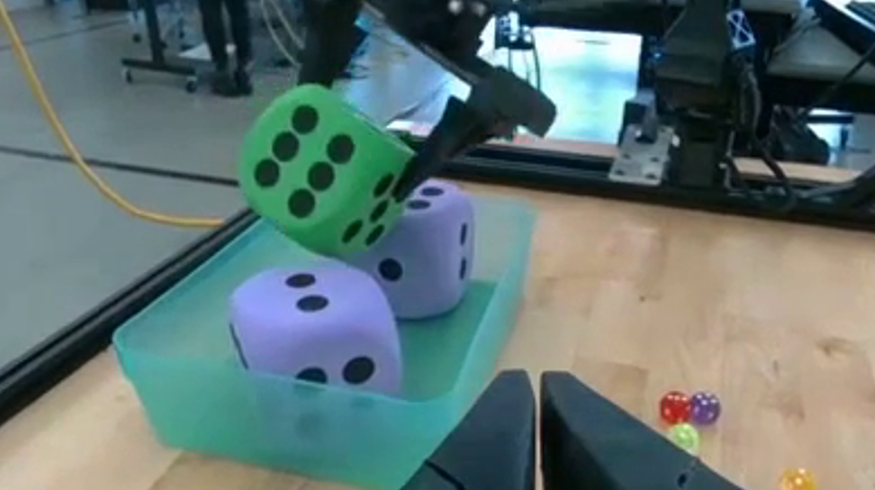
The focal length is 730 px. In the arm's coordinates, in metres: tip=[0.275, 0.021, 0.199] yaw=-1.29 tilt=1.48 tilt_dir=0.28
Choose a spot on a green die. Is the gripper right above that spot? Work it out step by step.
Green die: at (320, 174)
Spot straight below the gripper: below the picture
Gap right in the picture ≈ -0.089 m
Gap up in the picture ≈ 0.300 m
Picture right, in the arm's axes = (cos(yaw), sin(yaw)) = (cos(-1.29), sin(-1.29)) = (0.277, -0.961)
Picture up, in the arm's axes = (-sin(yaw), cos(yaw)) = (0.961, 0.277)
Move = gap right × picture right + gap up × picture up = -0.089 × (0.277, -0.961) + 0.300 × (0.961, 0.277) = (0.264, 0.169) m
Target = tip + move = (0.275, 0.021) + (0.264, 0.169) = (0.539, 0.190) m
Distance to move = √(0.264² + 0.169²) = 0.313 m
Lined up (within 0.02 m)? 0.313 ≥ 0.02, so no
